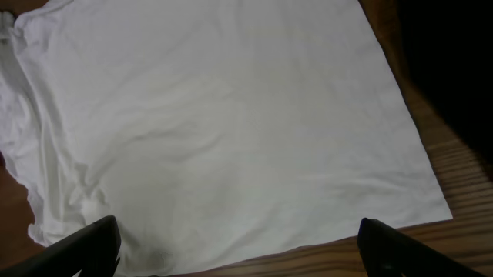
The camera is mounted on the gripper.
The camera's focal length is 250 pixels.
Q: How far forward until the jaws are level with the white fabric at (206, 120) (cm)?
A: roughly 24.1 centimetres
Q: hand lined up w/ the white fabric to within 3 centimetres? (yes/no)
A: no
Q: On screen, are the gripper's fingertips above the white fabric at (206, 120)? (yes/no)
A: no
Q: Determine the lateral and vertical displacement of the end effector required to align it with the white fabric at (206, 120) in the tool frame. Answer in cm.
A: 5.2 centimetres left / 4.6 centimetres down
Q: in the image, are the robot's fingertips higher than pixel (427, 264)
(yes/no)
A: yes
